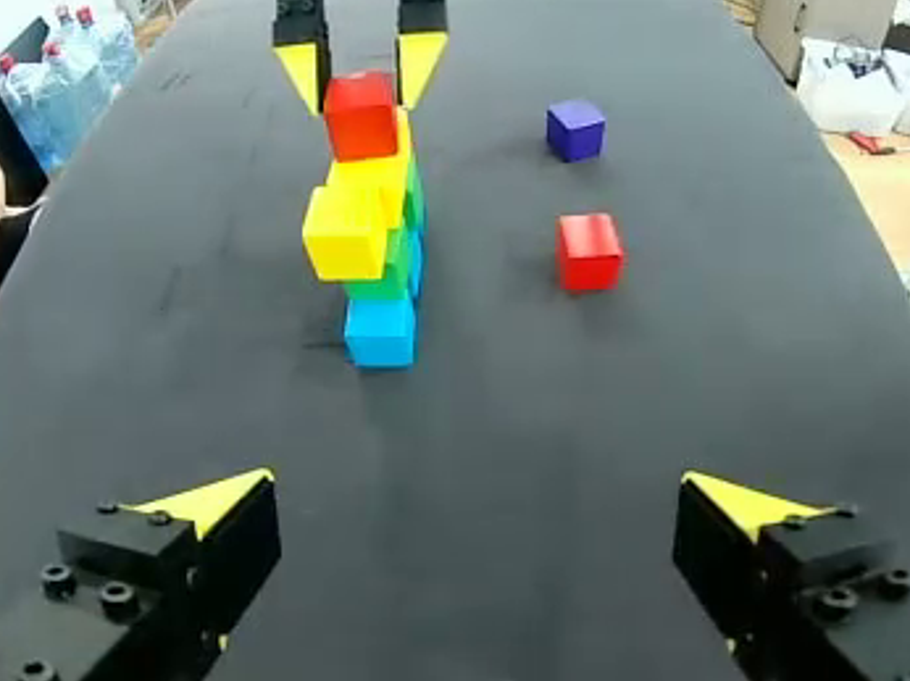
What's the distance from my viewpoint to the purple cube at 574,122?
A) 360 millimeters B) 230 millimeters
A
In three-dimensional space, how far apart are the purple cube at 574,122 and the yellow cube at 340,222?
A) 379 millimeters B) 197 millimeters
B
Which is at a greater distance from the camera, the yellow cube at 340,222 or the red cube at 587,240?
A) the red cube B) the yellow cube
A
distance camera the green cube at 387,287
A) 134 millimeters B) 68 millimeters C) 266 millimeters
C
